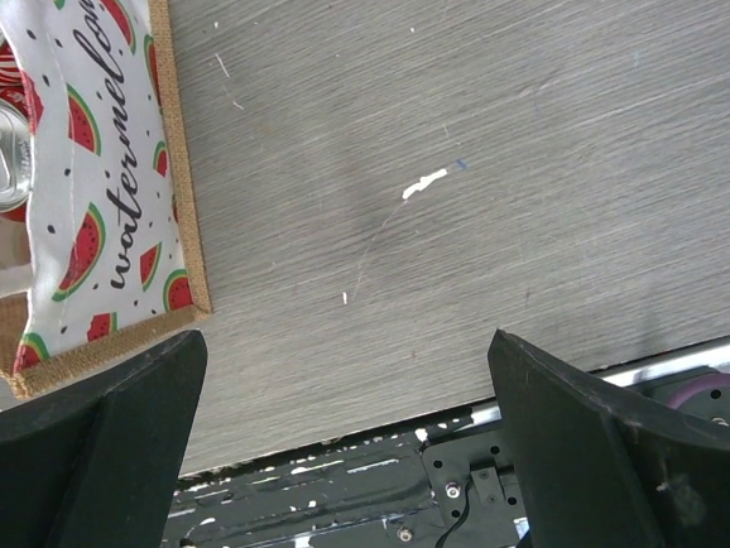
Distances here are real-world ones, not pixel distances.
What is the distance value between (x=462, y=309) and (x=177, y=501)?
0.27 metres

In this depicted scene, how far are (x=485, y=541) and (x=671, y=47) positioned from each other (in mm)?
339

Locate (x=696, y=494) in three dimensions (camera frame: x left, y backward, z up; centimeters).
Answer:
(-4.1, -6.1, -2.7)

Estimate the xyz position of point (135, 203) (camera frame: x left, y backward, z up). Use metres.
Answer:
(0.125, -0.267, 0.038)

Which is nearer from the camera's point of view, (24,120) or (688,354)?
(24,120)

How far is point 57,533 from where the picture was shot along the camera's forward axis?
2.96 inches

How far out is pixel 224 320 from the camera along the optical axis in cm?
35.1

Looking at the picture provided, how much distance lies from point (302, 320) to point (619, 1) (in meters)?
0.27

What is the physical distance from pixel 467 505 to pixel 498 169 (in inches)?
9.11

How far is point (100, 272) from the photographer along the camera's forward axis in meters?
0.24

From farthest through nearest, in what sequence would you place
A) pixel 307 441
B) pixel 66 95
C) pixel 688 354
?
1. pixel 307 441
2. pixel 688 354
3. pixel 66 95

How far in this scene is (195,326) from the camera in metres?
0.35

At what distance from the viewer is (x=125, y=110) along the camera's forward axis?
0.852 ft

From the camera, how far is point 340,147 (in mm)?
320

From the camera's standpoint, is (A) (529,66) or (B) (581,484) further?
(A) (529,66)

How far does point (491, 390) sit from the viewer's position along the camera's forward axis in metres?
0.34

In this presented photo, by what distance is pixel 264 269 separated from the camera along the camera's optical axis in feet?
1.12

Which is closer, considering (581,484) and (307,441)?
(581,484)

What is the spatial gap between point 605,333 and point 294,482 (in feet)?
0.80

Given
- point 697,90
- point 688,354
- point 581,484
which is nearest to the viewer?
point 581,484

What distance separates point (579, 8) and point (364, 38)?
0.411 ft

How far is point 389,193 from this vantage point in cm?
32.1

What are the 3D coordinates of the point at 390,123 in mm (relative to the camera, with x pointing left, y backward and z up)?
(-16, -313, 95)
